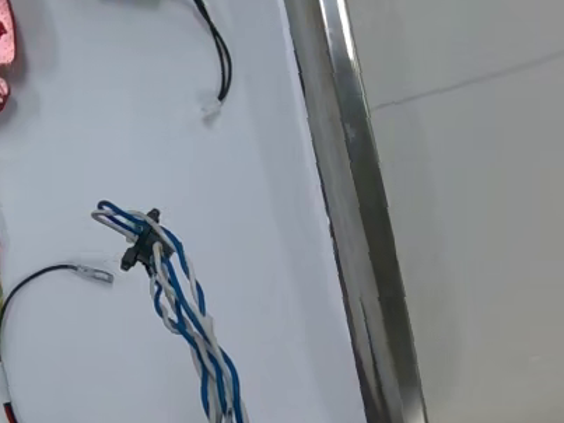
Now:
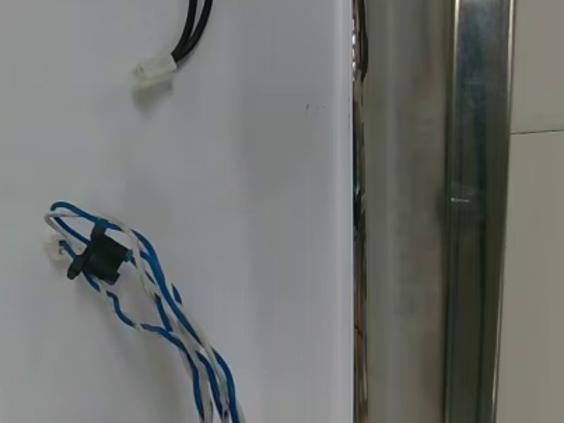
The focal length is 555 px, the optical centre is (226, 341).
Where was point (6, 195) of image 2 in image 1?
[148, 175]
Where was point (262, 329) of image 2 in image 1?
[280, 222]
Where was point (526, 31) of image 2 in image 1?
[385, 52]
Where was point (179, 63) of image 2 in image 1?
[222, 101]
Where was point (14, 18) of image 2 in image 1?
[144, 94]
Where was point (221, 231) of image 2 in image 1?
[252, 175]
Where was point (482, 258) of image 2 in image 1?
[367, 156]
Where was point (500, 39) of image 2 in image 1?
[353, 62]
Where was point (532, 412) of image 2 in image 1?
[437, 247]
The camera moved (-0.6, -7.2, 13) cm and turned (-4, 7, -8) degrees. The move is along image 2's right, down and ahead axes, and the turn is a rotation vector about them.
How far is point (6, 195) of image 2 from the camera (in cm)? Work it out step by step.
In image 1: (148, 175)
Lens distortion: small
With the camera's turn undone = (148, 175) rotated by (4, -7, 8) degrees = (103, 113)
Disparity in x = 103 - 6 = 97 px
Pixels from centre = 103 - 226 = -123 px
Depth = (focal length * move right - pixels from centre * move ahead) / disparity = (555 * (-0.6) - (-123) * 13) / 97 = (-333 - (-1599)) / 97 = 1266 / 97 = 13.1 cm
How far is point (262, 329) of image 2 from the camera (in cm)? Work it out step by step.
In image 1: (280, 222)
Lens distortion: small
With the camera's turn undone = (280, 222) rotated by (4, -7, 8) degrees = (231, 186)
Disparity in y = 186 - 329 = -143 px
Pixels from centre = 186 - 341 = -155 px
Depth = (focal length * move down - pixels from centre * move ahead) / disparity = (555 * (-7.2) - (-155) * 13) / (-143) = (-3996 - (-2015)) / (-143) = -1981 / (-143) = 13.9 cm
